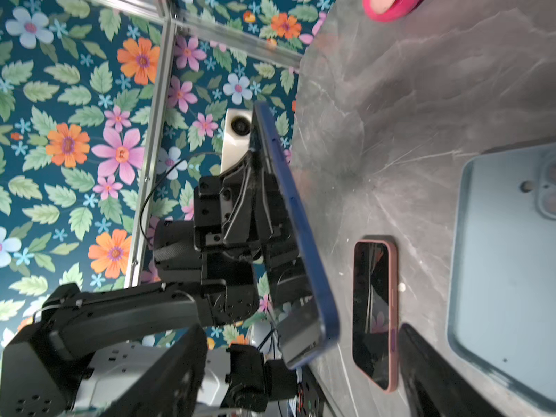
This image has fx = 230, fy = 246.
the spot at pixel [421, 86] or the spot at pixel [234, 74] nearer to camera
A: the spot at pixel [421, 86]
B: the spot at pixel [234, 74]
A

the spot at pixel [338, 212] or the spot at pixel [269, 170] nearer to camera
A: the spot at pixel [269, 170]
B: the spot at pixel [338, 212]
A

the spot at pixel [531, 103] or the spot at pixel [96, 157] nearer to camera
A: the spot at pixel [96, 157]
B: the spot at pixel [531, 103]
B

